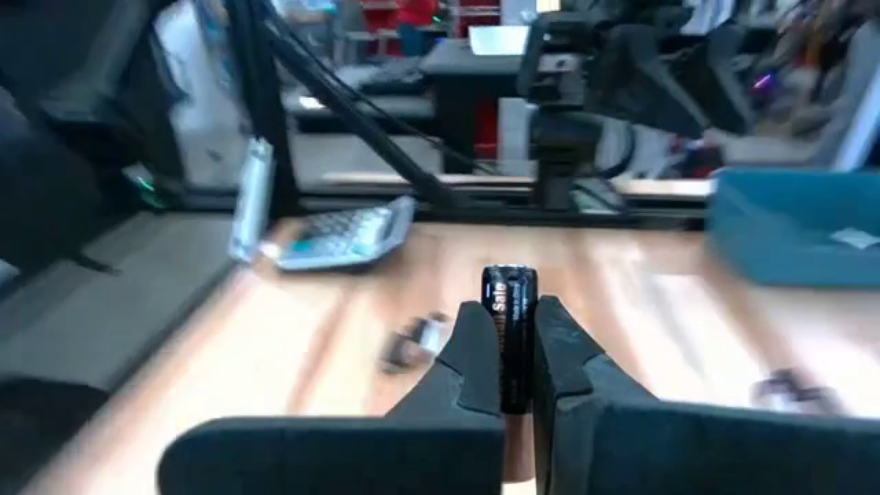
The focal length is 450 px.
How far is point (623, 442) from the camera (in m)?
0.041
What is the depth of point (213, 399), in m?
0.330
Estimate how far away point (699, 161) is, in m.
2.260
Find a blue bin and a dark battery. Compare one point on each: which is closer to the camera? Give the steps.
Blue bin: pixel (784, 205), depth ≈ 52.9 cm
Dark battery: pixel (509, 294), depth ≈ 10.0 cm
Compare the depths: 10.0 < 52.9
Closer: dark battery
